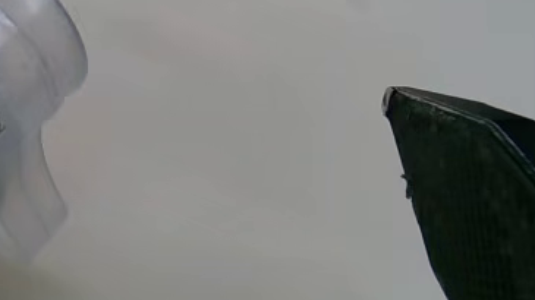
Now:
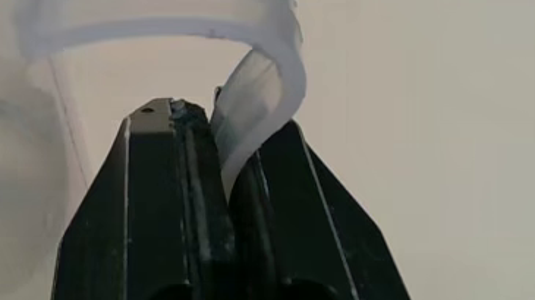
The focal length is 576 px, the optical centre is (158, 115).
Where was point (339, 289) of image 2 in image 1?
on the gripper
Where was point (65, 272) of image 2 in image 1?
on the gripper
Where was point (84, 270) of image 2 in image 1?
on the gripper
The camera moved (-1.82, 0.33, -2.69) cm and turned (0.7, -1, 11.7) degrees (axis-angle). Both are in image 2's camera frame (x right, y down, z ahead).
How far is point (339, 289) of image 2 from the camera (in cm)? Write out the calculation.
In image 1: it moves with the camera, so can't triangulate
Estimated depth ≈ 5.5 cm
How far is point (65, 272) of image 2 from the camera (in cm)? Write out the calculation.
In image 1: it moves with the camera, so can't triangulate
Estimated depth ≈ 5.8 cm
